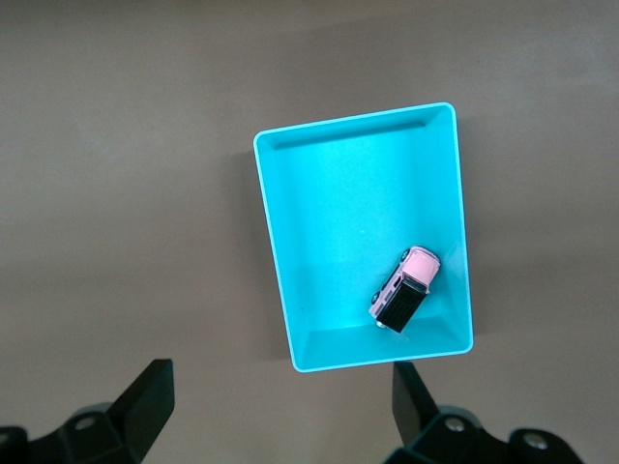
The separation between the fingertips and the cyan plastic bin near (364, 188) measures 432 mm.
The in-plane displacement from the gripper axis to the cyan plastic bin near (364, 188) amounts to 94 mm to the right and 81 mm up.
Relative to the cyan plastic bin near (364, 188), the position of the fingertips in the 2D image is lower.
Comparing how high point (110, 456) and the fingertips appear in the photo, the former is lower.
